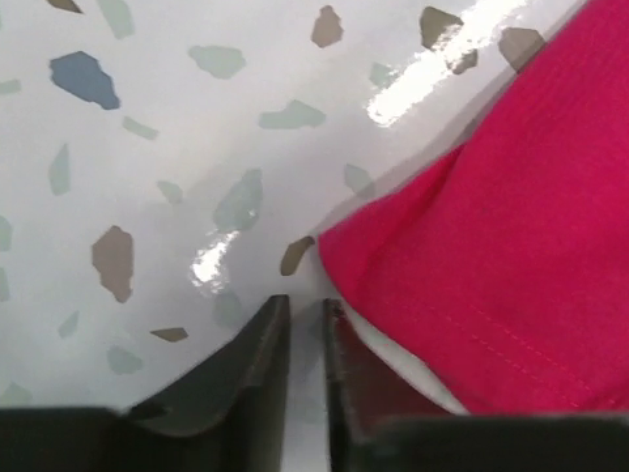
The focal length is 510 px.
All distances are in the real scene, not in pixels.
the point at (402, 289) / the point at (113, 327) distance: 8.8 centimetres
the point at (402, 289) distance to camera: 14.6 centimetres
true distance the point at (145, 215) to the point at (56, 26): 5.8 centimetres
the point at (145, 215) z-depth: 15.1 centimetres
